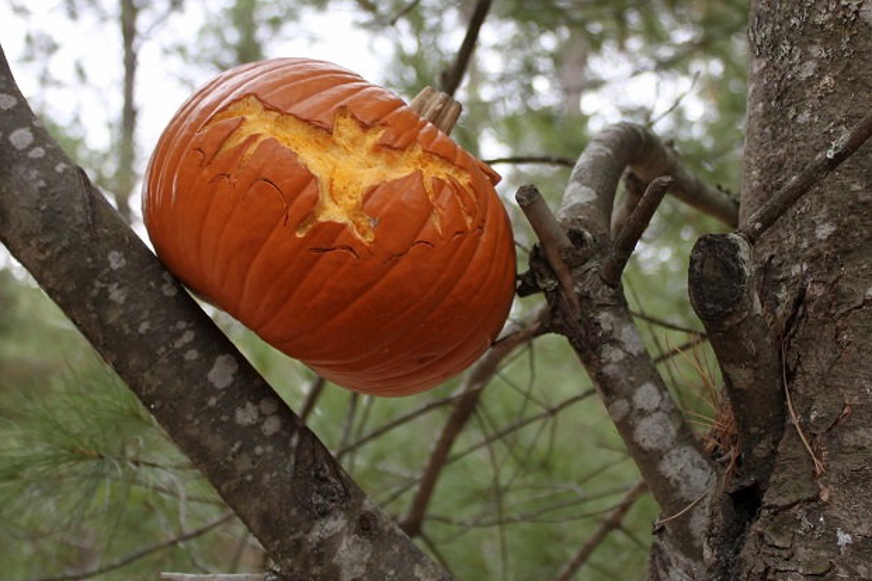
Prompt: Work out how long the knot on branch at pixel (740, 351) is. Measure in cm.
Response: 13.8 centimetres

Prompt: What is the depth value of the knot on branch at pixel (740, 351) (cm)?
Response: 68.6 centimetres

Prompt: Looking at this photo, what's the depth of the thin twig at pixel (62, 576) (cm)?
Response: 118.2 centimetres

Prompt: Determine the length of the pumpkin at pixel (333, 225). Measure in cm.
Response: 24.0 centimetres

